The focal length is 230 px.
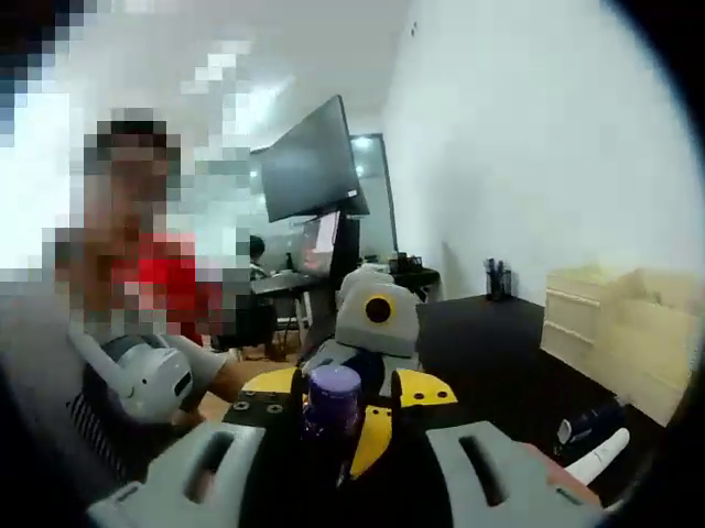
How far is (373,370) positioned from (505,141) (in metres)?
0.800

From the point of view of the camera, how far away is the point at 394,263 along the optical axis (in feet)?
5.017

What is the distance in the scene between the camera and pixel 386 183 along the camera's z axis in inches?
102.22

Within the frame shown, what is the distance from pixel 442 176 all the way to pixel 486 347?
1.036 meters

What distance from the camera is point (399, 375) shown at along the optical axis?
100 millimetres

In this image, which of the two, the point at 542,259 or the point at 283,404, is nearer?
the point at 283,404

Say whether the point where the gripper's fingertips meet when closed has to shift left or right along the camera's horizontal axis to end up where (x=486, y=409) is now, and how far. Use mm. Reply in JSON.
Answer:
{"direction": "right", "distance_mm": 166}

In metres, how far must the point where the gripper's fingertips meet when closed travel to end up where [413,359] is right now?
0.091

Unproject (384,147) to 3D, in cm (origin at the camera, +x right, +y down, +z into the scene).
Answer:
(41.2, -138.6, 252.6)

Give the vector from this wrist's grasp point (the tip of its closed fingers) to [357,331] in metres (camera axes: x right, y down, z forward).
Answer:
(-0.005, 0.007, 0.078)

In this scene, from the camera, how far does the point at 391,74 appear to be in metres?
1.496

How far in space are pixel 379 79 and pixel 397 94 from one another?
0.792 ft

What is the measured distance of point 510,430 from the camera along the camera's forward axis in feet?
0.552

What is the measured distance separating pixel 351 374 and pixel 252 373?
30.3 cm

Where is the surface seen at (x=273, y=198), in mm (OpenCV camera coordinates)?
(-362, -308, 1030)

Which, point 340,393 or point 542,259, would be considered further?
point 542,259

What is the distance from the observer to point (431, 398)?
7.6 cm

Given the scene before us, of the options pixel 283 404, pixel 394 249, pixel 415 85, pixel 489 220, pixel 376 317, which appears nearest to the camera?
pixel 283 404

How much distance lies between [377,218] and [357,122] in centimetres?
118.4

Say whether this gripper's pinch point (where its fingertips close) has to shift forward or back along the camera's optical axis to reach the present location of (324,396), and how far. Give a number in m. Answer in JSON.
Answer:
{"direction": "back", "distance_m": 0.026}

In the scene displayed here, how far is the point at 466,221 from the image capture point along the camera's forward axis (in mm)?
985

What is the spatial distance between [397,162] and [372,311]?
7.350ft

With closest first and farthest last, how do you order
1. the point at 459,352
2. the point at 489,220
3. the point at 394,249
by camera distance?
the point at 459,352, the point at 489,220, the point at 394,249

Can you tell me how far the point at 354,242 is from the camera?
131.5 cm

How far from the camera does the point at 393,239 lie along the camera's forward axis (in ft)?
8.701

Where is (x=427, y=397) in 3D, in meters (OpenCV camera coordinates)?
(0.030, 0.053, 0.077)
